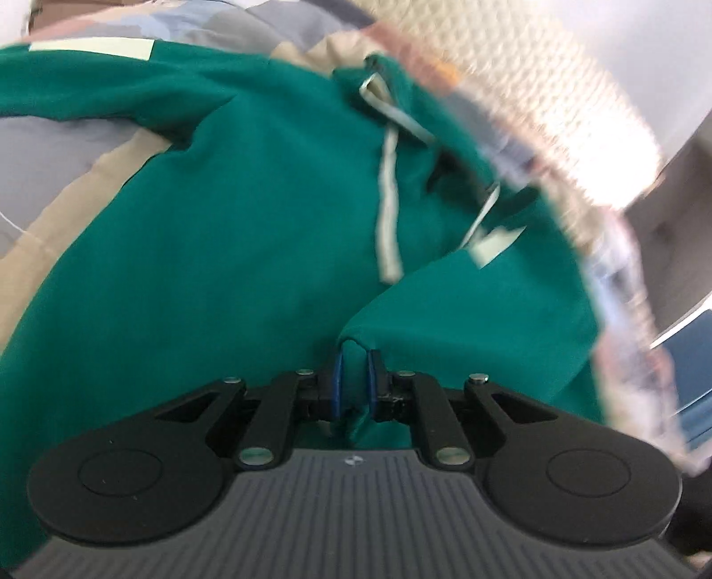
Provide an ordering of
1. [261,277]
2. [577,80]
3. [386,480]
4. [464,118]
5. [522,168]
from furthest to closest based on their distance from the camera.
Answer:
1. [577,80]
2. [522,168]
3. [464,118]
4. [261,277]
5. [386,480]

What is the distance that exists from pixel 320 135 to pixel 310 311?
226 mm

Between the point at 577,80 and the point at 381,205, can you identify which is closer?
the point at 381,205

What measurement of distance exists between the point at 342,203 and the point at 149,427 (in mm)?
251

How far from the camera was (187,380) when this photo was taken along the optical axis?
144 mm

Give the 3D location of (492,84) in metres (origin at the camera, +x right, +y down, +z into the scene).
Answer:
(0.421, -0.609, 0.842)

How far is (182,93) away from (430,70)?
0.553 meters

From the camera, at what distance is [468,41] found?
760mm

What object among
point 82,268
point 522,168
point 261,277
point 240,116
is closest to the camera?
point 82,268

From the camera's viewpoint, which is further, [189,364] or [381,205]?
[381,205]

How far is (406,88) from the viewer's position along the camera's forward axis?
0.443 m

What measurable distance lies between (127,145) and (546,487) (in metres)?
0.326

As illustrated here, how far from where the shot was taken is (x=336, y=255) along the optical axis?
0.246 meters

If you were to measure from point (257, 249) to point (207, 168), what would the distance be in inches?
2.73

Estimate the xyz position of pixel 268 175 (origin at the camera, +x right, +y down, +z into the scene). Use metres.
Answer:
(-0.067, -0.082, 0.243)

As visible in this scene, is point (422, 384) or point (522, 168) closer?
point (422, 384)

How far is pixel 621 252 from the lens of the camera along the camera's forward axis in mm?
695

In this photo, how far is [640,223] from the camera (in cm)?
115.6

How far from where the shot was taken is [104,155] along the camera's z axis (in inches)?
7.93

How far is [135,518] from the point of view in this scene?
0.118 feet

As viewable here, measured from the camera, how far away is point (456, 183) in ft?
1.358

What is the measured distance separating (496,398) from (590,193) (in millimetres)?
1356

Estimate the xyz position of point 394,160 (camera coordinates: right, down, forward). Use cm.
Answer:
(4.8, -15.3, 40.2)
